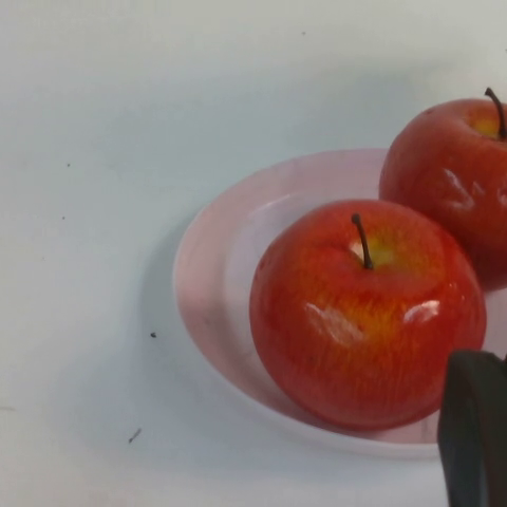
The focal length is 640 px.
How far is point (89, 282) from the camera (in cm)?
30.7
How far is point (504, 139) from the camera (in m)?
0.248
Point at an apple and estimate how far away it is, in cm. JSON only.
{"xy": [367, 295], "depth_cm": 18.8}
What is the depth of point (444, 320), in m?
0.189
